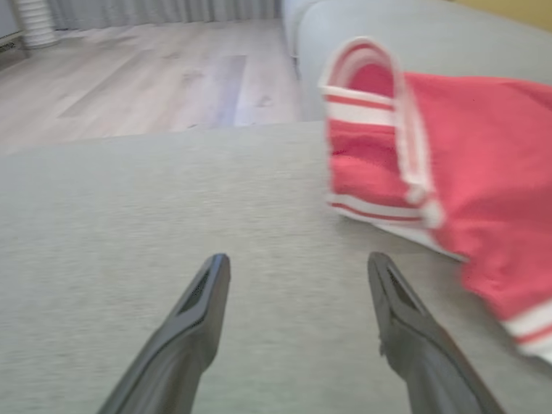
the surface at (389, 80) or the surface at (129, 90) farther away ... the surface at (129, 90)
closest to lens, the surface at (210, 75) or the surface at (182, 388) ... the surface at (182, 388)
3D dist the surface at (65, 71) to the surface at (129, 90) ... 27 inches
3D distance between the surface at (210, 75) and the surface at (56, 292) ... 73 inches
deeper object, the surface at (65, 71) vs the surface at (431, 261) ... the surface at (65, 71)
estimated depth of the surface at (56, 292) ... 7 inches
the surface at (389, 80) distance from the surface at (182, 388) ... 7 inches
